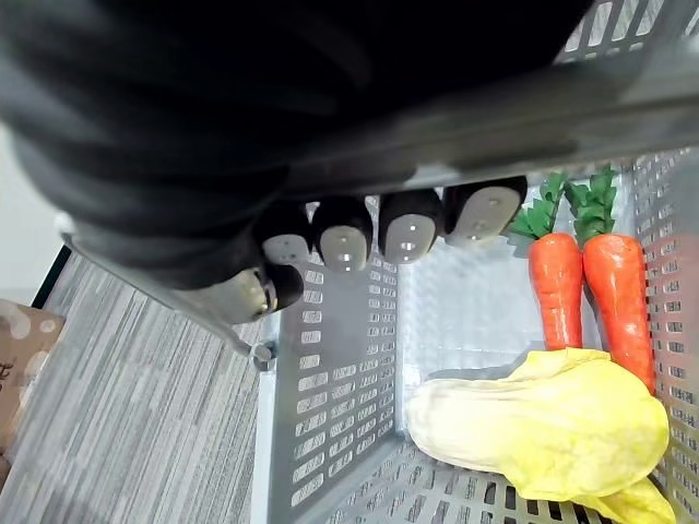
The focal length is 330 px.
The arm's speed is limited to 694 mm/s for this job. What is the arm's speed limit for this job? 694 mm/s
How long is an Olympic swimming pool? 50 metres
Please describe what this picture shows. A dark robotic hand with pale fingertips reaches over a perforated plastic basket holding two carrots and a leafy vegetable, with a streaked grey surface beside it.
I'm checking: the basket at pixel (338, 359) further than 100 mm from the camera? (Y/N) Y
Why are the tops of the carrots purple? The carrot tops are green, not purple.
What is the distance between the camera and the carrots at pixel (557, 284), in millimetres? 285
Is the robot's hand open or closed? It looks open.
